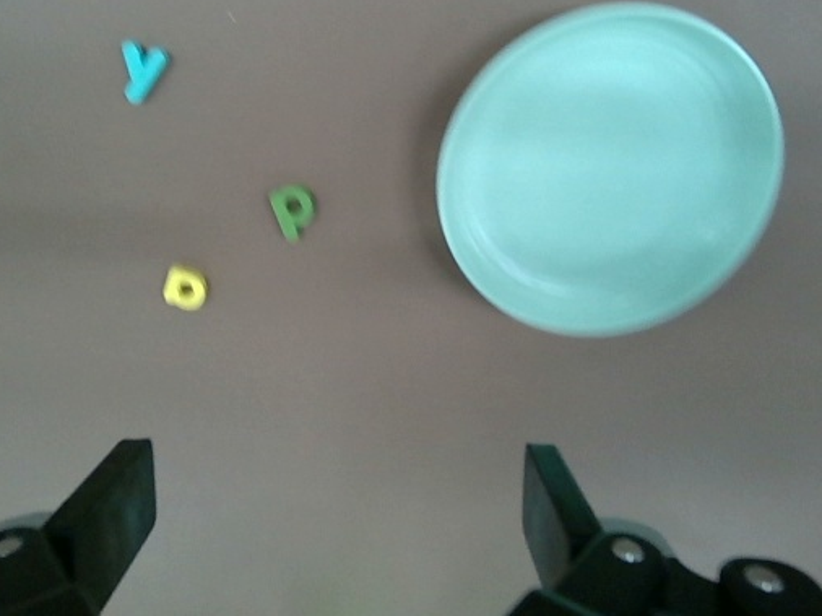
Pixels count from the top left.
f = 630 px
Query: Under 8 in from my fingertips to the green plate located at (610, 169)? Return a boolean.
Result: False
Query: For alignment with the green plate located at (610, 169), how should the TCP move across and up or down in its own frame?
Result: Right: 5.9 in, up: 2.7 in
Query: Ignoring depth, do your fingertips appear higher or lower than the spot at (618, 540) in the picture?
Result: Higher
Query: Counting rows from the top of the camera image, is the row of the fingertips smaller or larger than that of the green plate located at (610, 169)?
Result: Larger
